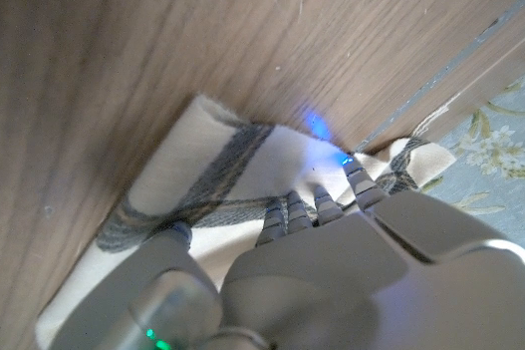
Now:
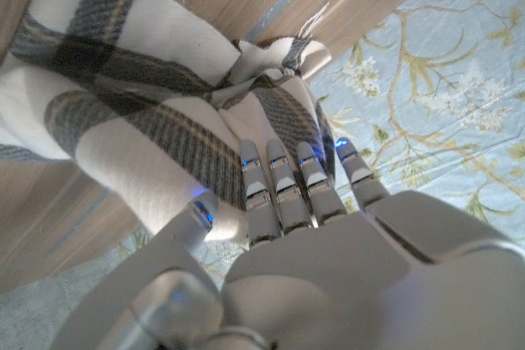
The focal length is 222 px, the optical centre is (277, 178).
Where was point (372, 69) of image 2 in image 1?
[510, 142]
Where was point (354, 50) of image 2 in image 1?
[474, 120]
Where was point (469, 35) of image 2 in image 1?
out of view
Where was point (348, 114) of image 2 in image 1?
[480, 202]
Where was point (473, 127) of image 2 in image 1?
out of view
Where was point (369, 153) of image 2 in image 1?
out of view
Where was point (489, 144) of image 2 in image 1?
out of view
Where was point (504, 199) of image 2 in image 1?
out of view
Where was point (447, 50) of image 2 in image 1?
out of view
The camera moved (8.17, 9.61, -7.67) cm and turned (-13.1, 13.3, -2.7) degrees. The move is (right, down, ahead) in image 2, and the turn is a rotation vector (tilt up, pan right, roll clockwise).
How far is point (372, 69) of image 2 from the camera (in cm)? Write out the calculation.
Same point in image 1: (510, 142)
Lens distortion: small, but non-square pixels can throw off triangulation
Estimated depth ≈ 49.7 cm
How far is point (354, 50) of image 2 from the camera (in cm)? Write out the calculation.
Same point in image 1: (474, 120)
Lens distortion: small, but non-square pixels can throw off triangulation
Estimated depth ≈ 50.8 cm
